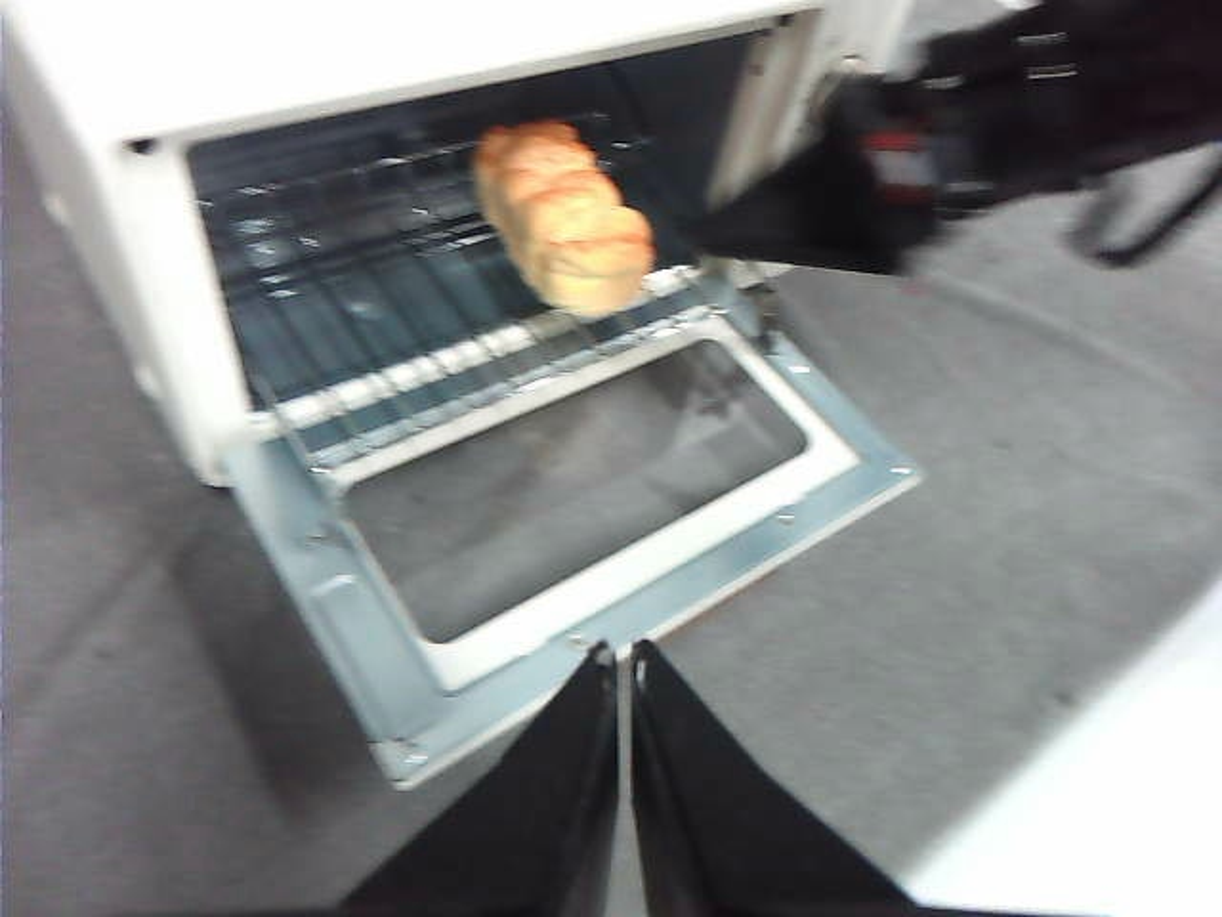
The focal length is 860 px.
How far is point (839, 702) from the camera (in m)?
0.403
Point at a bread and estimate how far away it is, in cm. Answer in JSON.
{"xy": [568, 214], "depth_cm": 40.0}
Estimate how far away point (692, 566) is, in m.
0.382
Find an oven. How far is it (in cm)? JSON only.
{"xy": [384, 58], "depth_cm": 27.6}
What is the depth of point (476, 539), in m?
0.416
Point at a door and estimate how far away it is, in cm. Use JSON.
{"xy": [631, 554], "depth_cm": 38.2}
